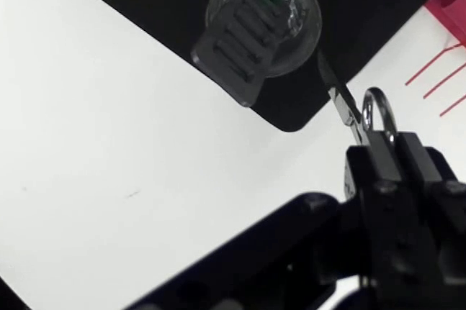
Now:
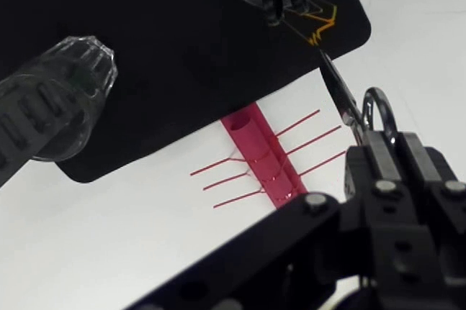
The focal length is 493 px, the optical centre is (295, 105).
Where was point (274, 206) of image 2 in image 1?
out of view
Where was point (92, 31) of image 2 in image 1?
out of view
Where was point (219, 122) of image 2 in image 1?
[423, 8]
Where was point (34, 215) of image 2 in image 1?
[256, 183]
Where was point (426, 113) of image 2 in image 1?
out of view
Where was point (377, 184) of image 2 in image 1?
on the gripper
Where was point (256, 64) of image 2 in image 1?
out of view
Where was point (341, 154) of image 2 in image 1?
out of view
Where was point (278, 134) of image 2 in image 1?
out of view
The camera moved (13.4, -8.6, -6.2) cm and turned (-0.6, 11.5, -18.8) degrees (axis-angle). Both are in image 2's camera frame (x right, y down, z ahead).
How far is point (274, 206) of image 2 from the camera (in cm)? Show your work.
Same point in image 1: out of view, so can't triangulate
Depth by eye ≈ 60.0 cm
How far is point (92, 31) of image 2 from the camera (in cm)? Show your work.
Same point in image 1: out of view, so can't triangulate
Depth by eye ≈ 48.4 cm
